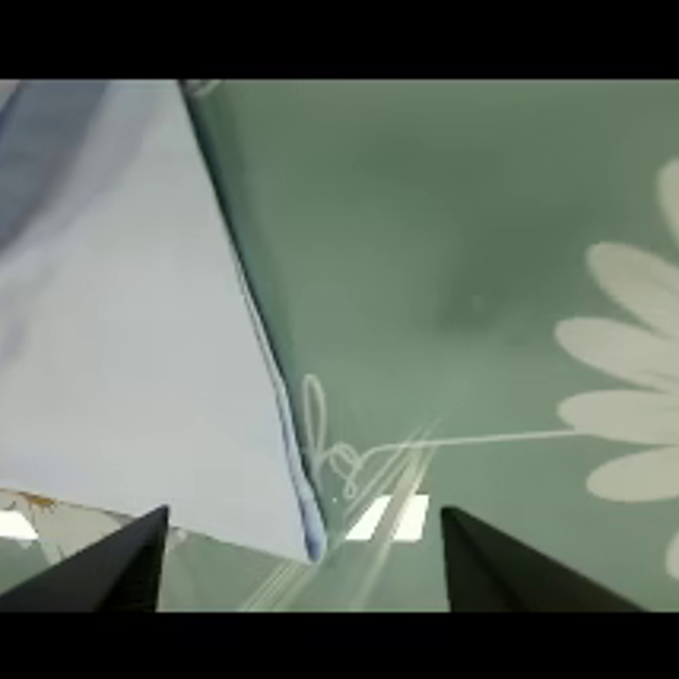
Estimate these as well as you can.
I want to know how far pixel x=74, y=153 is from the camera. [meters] 0.246 m
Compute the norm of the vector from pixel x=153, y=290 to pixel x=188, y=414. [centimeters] 5.1 cm
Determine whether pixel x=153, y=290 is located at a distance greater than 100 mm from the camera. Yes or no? yes
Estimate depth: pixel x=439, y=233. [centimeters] 19.8 cm
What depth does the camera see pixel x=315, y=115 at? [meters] 0.200 m
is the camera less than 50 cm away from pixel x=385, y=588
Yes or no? yes
